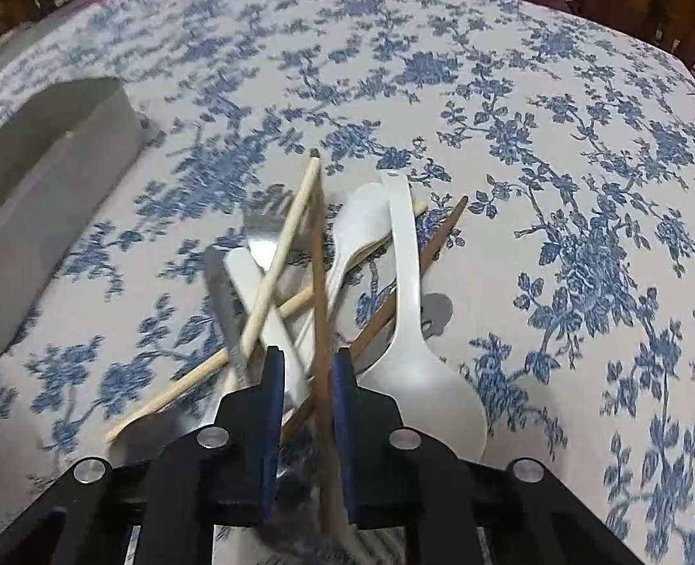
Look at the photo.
How far does the surface at (581, 349) sit from the surface at (48, 392)? No need to be exact.
That's roughly 11 in.
nearer the camera? the surface at (353, 259) or the surface at (58, 86)
That would be the surface at (353, 259).
At what distance from the camera does the surface at (105, 360) appear? No need to be exact.
About 7 in from the camera.
So how far away from us is the surface at (510, 286) in this picture? No need to be exact.
Depth: 7 in.
Estimate, in the real 3D scene, the distance from the surface at (353, 259) to the surface at (184, 243). No need to be exact.
approx 4 in
